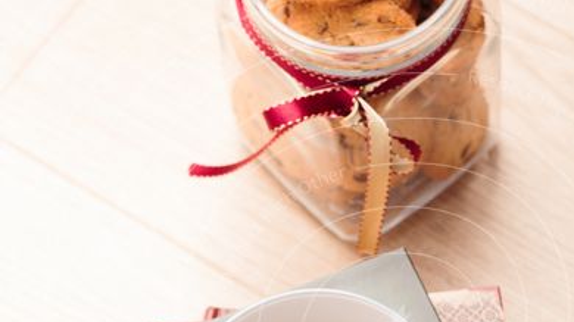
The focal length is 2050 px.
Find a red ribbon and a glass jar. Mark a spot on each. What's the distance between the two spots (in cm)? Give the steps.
Red ribbon: at (321, 99), depth ≈ 86.0 cm
Glass jar: at (405, 106), depth ≈ 87.6 cm
Difference in the image plane ≈ 3.5 cm
Depth difference = 87.6 − 86.0 = 1.6 cm
Straight-line distance = √(difference in the image plane² + depth difference²) = √(3.5² + 1.6²) = 3.8 cm
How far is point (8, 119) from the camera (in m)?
0.948
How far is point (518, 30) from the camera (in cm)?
96.9
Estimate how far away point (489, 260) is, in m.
0.928
